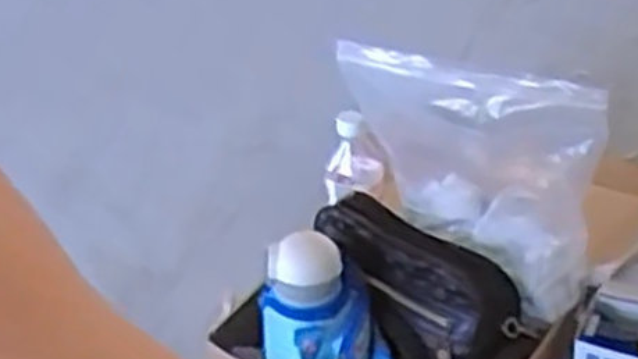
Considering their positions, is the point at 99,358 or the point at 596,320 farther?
the point at 596,320

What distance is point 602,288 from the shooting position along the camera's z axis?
3.545 ft

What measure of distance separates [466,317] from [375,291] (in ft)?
0.367

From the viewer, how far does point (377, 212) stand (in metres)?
1.098

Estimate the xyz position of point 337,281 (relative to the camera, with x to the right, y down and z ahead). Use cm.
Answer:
(1.9, 10.0, 102.2)

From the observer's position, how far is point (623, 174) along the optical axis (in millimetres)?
1349

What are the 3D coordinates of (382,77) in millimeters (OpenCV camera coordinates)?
(64, -102, 1022)

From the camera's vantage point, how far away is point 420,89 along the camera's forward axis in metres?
0.998

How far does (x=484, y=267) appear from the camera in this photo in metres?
1.028

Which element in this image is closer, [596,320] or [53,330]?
[53,330]

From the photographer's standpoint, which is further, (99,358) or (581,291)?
(581,291)

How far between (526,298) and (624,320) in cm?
10.5

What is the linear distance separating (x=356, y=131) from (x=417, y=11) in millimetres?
1088

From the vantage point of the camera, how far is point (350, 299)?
1.040m

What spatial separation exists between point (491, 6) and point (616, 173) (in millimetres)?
735

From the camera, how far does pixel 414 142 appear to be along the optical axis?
3.449ft

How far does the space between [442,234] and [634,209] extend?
15.38 inches

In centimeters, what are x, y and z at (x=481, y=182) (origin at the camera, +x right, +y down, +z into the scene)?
(17.3, 0.4, 107.9)

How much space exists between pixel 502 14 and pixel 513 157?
1.023 metres

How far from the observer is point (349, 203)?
1113 millimetres

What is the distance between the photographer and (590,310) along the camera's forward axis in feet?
3.414
